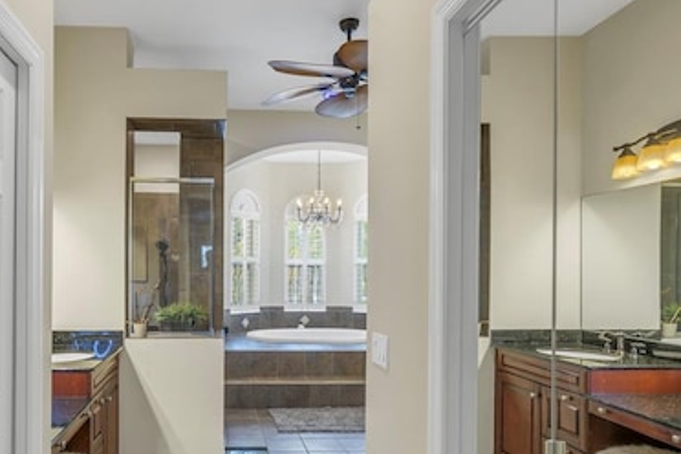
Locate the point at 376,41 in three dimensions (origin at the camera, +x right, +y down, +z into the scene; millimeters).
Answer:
(120, -715, 2398)

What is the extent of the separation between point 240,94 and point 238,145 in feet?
2.13

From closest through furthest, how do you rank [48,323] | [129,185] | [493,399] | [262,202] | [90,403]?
[493,399], [48,323], [90,403], [129,185], [262,202]

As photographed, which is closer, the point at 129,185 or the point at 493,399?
the point at 493,399

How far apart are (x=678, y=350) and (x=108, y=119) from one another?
12.6 ft

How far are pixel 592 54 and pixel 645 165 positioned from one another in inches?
12.4

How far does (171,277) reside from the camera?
14.0ft

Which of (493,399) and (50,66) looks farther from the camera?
(50,66)

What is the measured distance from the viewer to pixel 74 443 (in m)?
3.08

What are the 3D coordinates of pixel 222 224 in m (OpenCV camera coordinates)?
(-0.91, -0.02, 4.36)

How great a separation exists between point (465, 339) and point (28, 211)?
142cm

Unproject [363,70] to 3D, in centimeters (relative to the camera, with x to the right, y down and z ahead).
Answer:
(12, -99, 393)

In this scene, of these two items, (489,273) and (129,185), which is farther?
(129,185)

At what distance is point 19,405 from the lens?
66.9 inches

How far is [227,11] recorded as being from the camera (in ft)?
13.2

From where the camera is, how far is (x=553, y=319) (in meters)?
1.44

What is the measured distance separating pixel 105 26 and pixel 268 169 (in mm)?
5143

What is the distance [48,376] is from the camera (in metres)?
1.93

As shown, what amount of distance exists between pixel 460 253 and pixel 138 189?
10.2 feet

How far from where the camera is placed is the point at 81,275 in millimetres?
3873

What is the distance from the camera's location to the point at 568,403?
1.40 meters

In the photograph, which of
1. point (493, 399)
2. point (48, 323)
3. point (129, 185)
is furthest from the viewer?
point (129, 185)

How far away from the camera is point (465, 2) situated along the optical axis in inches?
64.2
